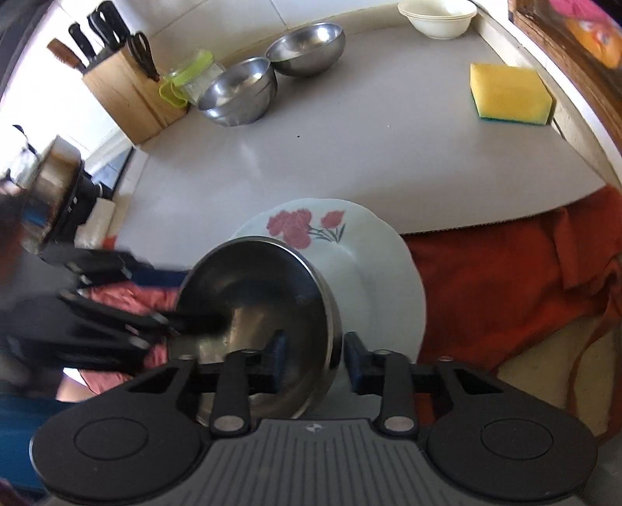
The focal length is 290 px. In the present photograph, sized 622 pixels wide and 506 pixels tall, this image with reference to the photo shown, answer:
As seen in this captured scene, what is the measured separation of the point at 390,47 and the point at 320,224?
0.34 meters

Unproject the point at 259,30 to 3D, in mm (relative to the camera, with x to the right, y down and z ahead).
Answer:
(-94, -423, 378)

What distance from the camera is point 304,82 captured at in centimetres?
34.9

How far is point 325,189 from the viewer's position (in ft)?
0.81

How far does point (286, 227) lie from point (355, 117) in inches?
6.21

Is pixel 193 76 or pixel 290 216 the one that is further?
pixel 193 76

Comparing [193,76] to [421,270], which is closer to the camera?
[421,270]

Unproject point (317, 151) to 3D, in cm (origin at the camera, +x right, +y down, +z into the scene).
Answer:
(0.5, -11.7, 27.3)

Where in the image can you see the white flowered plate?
(373, 265)

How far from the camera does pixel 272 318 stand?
0.17 metres

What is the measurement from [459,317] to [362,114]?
229 mm

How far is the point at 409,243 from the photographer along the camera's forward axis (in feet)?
0.64

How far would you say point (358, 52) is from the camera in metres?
0.34

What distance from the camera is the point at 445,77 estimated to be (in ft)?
0.85

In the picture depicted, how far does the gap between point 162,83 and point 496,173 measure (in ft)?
1.83

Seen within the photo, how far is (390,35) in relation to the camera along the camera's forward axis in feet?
1.12

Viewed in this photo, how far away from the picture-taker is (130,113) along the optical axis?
42.9 centimetres

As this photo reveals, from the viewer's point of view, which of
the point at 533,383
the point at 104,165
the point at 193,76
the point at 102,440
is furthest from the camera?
the point at 104,165
